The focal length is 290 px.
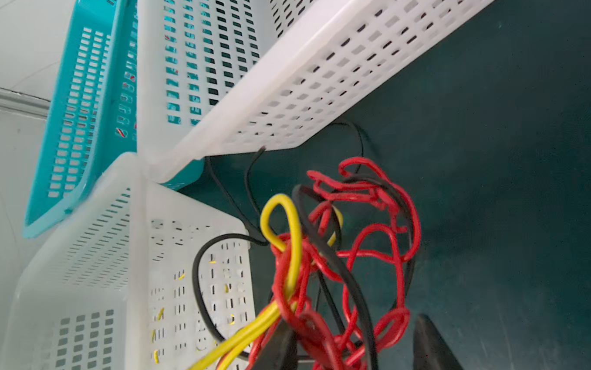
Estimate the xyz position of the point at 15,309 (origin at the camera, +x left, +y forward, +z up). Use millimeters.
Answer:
(311, 419, -130)

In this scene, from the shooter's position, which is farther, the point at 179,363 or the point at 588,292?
the point at 179,363

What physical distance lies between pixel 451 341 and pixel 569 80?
0.140 meters

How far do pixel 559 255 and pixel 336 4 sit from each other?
0.142 meters

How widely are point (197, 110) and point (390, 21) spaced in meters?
0.159

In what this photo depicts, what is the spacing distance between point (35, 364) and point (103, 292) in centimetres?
8.1

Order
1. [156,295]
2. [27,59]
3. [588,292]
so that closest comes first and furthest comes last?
[588,292], [156,295], [27,59]

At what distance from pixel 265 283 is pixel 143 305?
106mm

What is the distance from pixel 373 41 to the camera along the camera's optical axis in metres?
0.139

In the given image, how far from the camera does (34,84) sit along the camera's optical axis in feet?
2.416

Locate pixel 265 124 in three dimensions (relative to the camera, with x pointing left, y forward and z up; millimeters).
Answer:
(16, 182, 35)

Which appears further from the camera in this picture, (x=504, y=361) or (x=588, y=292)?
(x=504, y=361)

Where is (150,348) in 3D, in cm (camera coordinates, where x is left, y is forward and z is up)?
(7.0, 17.2, -7.7)

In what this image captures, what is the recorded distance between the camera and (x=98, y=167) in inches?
10.39

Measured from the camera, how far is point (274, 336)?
0.087m

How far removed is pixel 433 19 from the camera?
0.140 metres

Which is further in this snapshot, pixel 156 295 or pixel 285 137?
pixel 285 137

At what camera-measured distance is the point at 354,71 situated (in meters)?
0.163

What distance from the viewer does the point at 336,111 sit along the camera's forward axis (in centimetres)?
20.9

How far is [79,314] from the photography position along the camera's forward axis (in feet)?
1.452

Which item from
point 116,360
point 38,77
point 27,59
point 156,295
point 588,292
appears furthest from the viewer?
point 38,77

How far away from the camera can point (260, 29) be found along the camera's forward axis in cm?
30.7
